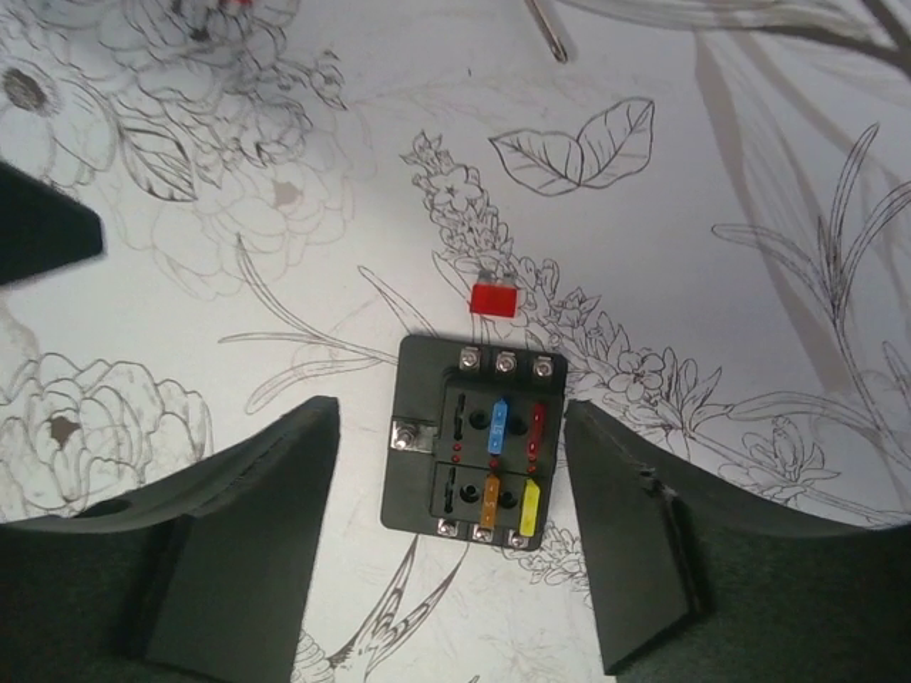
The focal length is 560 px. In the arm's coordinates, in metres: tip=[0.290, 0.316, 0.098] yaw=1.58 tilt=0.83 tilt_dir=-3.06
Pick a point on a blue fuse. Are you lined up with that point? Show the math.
Blue fuse: at (501, 409)
Where the gripper would land if lowered straight down: (461, 381)
Offset right in the image ~ 0.016 m
Offset up in the image ~ -0.009 m
Image right, in the arm's axes = (cos(yaw), sin(yaw)) = (cos(1.58), sin(1.58)) = (-0.009, 1.000)
Image up, in the arm's axes = (-sin(yaw), cos(yaw)) = (-1.000, -0.009)
Move = offset right * image right + offset up * image up = 0.016 * (-0.009, 1.000) + (-0.009) * (-1.000, -0.009) = (0.009, 0.016) m
Target = tip + move = (0.290, 0.316) + (0.009, 0.016) = (0.299, 0.332) m
Length of the move = sqrt(0.009**2 + 0.016**2) = 0.018 m
Lined up (within 0.02 m)? 0.018 < 0.02, so yes
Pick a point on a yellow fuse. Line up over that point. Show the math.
Yellow fuse: at (533, 494)
Where the gripper would land if lowered straight down: (461, 381)
Offset right in the image ~ 0.028 m
Offset up in the image ~ -0.042 m
Image right, in the arm's axes = (cos(yaw), sin(yaw)) = (cos(1.58), sin(1.58)) = (-0.009, 1.000)
Image up, in the arm's axes = (-sin(yaw), cos(yaw)) = (-1.000, -0.009)
Move = offset right * image right + offset up * image up = 0.028 * (-0.009, 1.000) + (-0.042) * (-1.000, -0.009) = (0.042, 0.028) m
Target = tip + move = (0.290, 0.316) + (0.042, 0.028) = (0.332, 0.344) m
Length of the move = sqrt(0.042**2 + 0.028**2) = 0.050 m
Already lined up (within 0.02 m)? 0.050 >= 0.02, so no
